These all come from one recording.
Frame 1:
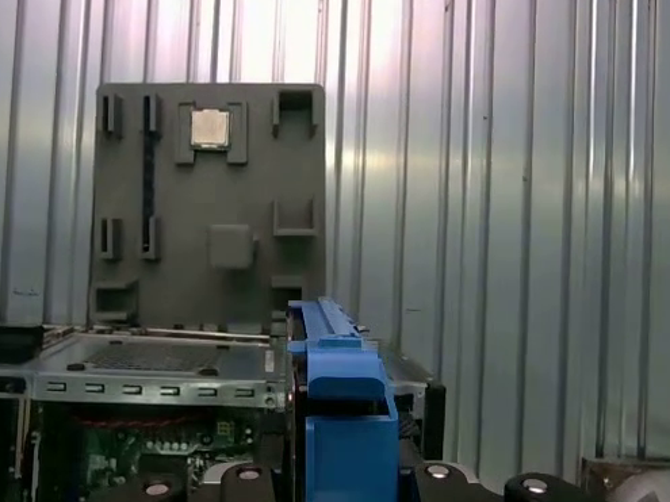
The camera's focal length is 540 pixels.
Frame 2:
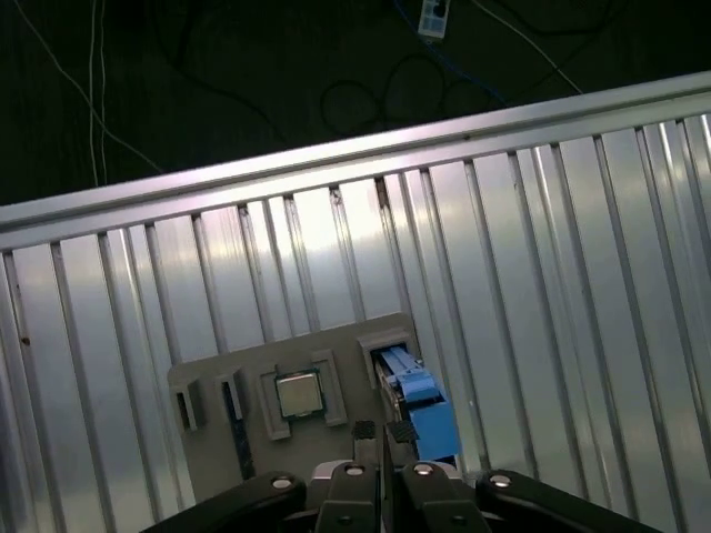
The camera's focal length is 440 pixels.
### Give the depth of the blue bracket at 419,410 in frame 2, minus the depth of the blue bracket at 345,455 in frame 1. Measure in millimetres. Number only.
96

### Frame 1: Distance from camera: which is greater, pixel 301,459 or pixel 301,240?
pixel 301,240

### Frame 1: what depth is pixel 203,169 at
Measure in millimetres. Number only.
475

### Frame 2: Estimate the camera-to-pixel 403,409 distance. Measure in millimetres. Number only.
221

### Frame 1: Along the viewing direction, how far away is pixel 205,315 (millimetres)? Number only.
479

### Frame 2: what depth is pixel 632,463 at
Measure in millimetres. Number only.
384

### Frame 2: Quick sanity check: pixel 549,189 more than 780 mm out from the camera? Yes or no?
no

